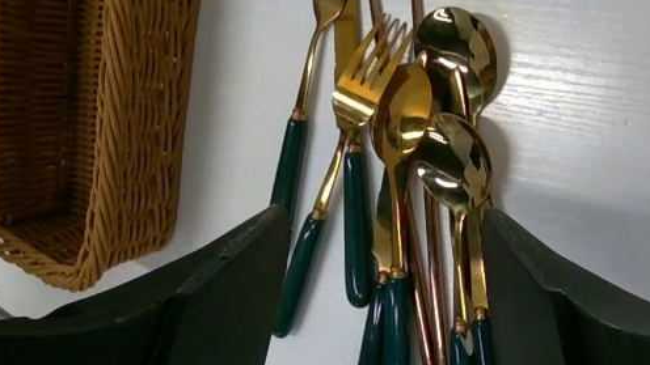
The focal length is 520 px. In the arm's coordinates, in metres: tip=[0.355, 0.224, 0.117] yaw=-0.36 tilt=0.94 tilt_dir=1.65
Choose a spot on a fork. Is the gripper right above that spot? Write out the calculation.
Fork: at (363, 79)
Going straight down, the gripper lands at: (485, 190)
Gap right in the image ≈ -0.064 m
Gap up in the image ≈ 0.051 m
Image right, in the arm's axes = (cos(yaw), sin(yaw)) = (cos(-0.36), sin(-0.36)) = (0.936, -0.352)
Image up, in the arm's axes = (-sin(yaw), cos(yaw)) = (0.352, 0.936)
Move = gap right × image right + gap up × image up = -0.064 × (0.936, -0.352) + 0.051 × (0.352, 0.936) = (-0.042, 0.070) m
Goal = tip + move = (0.355, 0.224) + (-0.042, 0.070) = (0.313, 0.294) m
Length of the move = √((-0.042)² + 0.070²) = 0.082 m
Lined up (within 0.02 m)? 0.082 ≥ 0.02, so no
